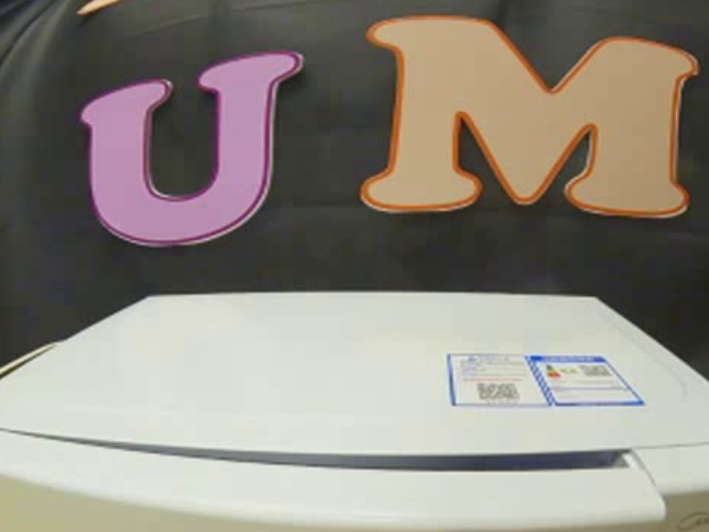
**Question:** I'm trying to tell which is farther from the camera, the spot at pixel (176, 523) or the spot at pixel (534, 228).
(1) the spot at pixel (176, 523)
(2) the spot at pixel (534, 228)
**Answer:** (2)

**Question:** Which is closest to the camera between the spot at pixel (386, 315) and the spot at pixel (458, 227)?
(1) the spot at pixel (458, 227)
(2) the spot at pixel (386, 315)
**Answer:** (2)

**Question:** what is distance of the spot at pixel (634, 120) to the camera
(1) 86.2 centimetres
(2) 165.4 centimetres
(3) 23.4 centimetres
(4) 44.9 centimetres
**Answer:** (4)

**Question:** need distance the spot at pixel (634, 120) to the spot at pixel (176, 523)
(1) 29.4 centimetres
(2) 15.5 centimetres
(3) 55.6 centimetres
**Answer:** (3)

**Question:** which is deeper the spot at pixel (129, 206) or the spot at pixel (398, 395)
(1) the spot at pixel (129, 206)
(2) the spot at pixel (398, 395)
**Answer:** (1)

